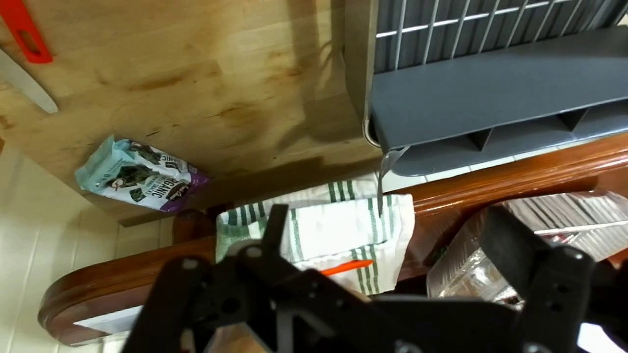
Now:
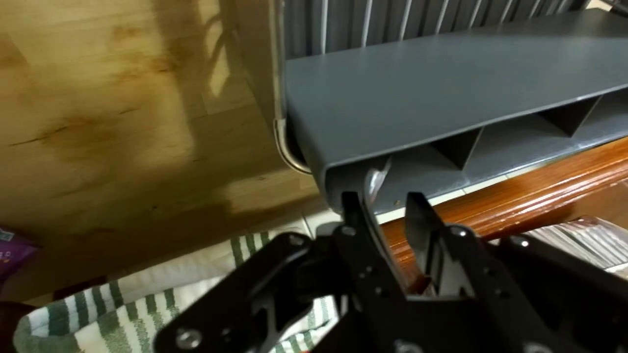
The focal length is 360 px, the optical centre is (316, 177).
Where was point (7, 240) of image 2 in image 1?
[195, 173]
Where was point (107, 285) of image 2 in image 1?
[256, 203]
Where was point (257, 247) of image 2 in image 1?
[344, 189]
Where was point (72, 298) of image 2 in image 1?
[239, 208]
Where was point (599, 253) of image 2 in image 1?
[593, 215]
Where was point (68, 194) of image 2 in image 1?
[227, 147]
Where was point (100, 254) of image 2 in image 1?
[237, 186]
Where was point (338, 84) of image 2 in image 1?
[403, 94]
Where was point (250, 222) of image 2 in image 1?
[336, 172]
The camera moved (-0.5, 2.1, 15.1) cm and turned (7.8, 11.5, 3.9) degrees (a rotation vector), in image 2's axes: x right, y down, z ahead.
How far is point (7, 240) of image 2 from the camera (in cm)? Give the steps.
In image 1: (195, 173)
Lens distortion: small
Corrected for the turn = (195, 173) rotated by (-7.8, -11.5, -3.9) degrees = (108, 236)
Shift in x = 108 - 7 = 101 px
Pixels from centre = 108 - 316 = -208 px
Depth = (focal length · move right - pixels from centre · move ahead) / shift = (360 · (-0.5) - (-208) · 15.1) / 101 = (-180 - (-3140.8)) / 101 = 2960.8 / 101 = 29.3 cm
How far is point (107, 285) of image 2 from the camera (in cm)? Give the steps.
In image 1: (256, 203)
Lens distortion: small
Corrected for the turn = (256, 203) rotated by (-7.8, -11.5, -3.9) degrees = (180, 263)
Shift in x = 180 - 107 = 73 px
Pixels from centre = 180 - 316 = -136 px
Depth = (focal length · move right - pixels from centre · move ahead) / shift = (360 · (-0.5) - (-136) · 15.1) / 73 = (-180 - (-2053.6)) / 73 = 1873.6 / 73 = 25.7 cm
